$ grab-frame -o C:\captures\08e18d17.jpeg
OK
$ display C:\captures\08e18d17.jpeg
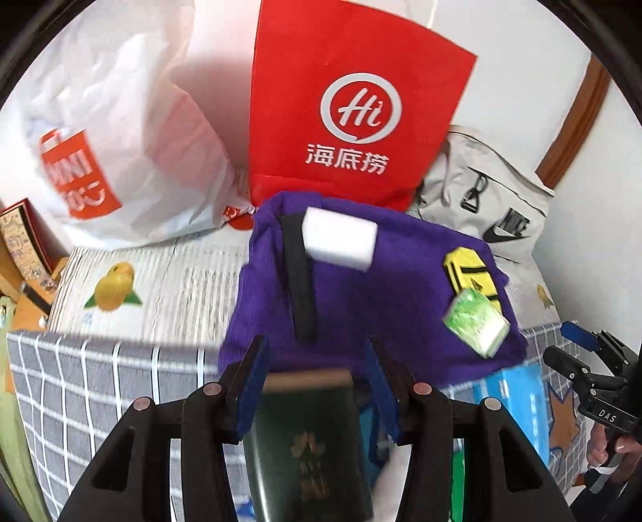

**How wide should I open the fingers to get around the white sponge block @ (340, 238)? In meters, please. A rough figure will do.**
0.06 m

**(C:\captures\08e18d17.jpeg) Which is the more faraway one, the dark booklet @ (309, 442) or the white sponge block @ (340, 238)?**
The white sponge block

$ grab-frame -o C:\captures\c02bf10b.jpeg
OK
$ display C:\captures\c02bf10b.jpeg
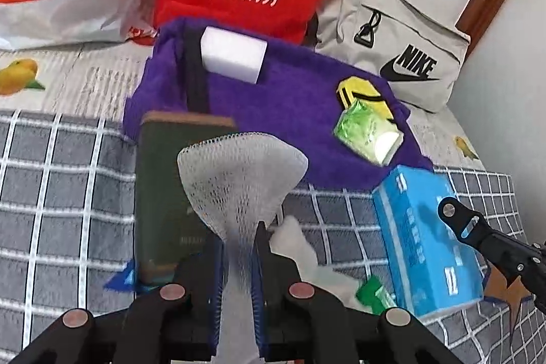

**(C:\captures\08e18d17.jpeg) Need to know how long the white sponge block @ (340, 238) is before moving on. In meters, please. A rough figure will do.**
0.08 m

